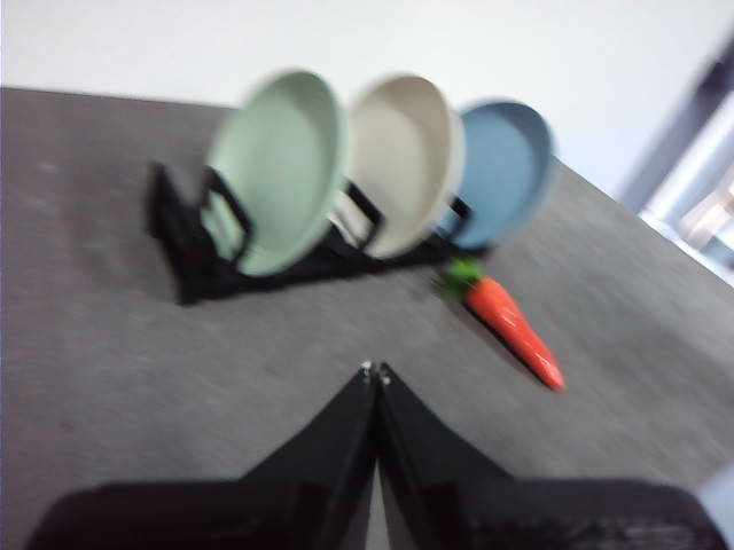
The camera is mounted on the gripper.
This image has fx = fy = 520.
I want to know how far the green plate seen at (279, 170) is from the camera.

525 mm

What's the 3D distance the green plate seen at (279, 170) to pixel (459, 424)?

300 mm

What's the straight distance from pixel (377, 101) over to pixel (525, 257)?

310 mm

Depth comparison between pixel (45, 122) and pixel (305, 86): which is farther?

pixel (45, 122)

